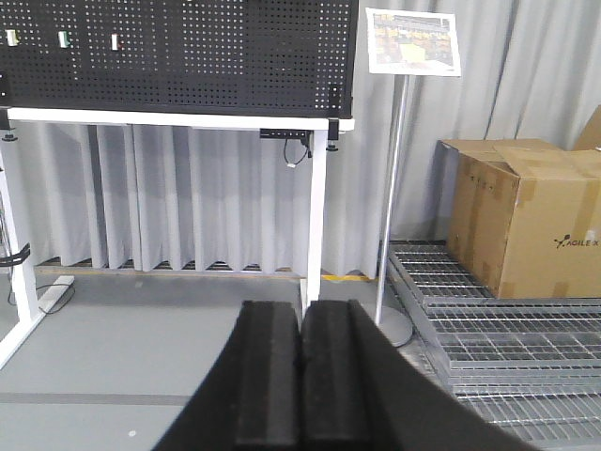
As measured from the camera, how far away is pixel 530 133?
7.007ft

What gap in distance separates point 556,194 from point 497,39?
2.736ft

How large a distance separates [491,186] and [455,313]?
0.463 meters

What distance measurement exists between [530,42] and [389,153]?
0.762m

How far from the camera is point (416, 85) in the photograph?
6.597 feet

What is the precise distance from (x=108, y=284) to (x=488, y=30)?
1.939 meters

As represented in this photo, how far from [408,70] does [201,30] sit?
613 millimetres

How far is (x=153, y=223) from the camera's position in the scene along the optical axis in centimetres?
205.2

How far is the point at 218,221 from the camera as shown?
82.19 inches

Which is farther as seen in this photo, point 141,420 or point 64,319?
point 64,319

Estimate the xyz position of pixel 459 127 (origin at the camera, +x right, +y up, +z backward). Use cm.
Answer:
(72.2, 37.3, -210.0)

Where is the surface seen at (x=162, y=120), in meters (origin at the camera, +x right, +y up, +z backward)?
(-0.360, 0.237, -1.236)

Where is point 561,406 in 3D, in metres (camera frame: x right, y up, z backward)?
(0.780, -0.585, -1.395)

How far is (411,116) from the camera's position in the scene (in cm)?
205.8

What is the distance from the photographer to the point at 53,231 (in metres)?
2.052

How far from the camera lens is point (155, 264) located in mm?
2116

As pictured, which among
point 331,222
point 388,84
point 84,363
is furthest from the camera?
point 331,222

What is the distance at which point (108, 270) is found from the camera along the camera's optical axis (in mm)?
2095

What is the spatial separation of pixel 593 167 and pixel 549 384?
732 millimetres

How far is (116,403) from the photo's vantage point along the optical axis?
1356 millimetres

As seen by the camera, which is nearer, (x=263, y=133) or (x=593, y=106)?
(x=263, y=133)

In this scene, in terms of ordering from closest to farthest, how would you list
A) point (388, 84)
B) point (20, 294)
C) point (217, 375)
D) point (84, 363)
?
point (217, 375) < point (84, 363) < point (20, 294) < point (388, 84)

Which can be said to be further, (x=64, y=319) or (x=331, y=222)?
(x=331, y=222)
